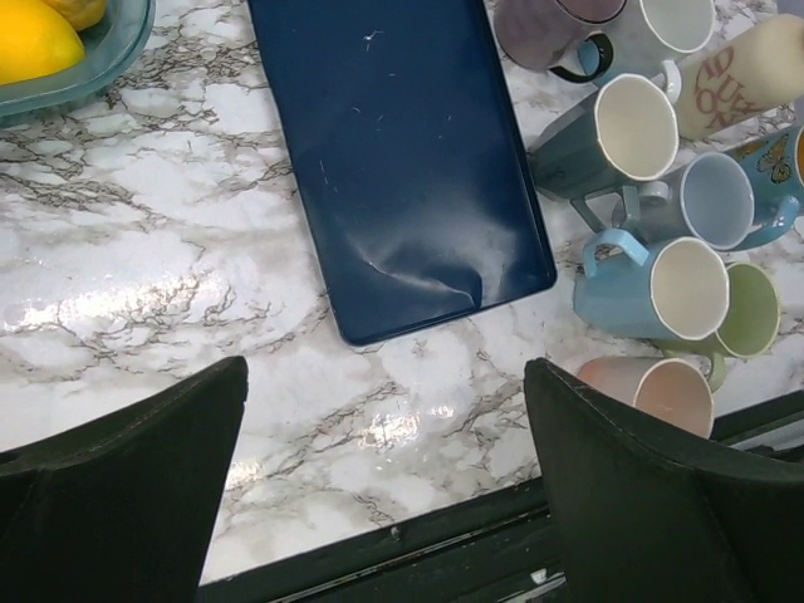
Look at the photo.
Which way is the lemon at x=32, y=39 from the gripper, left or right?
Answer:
left
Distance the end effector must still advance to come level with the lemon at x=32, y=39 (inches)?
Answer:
9.0
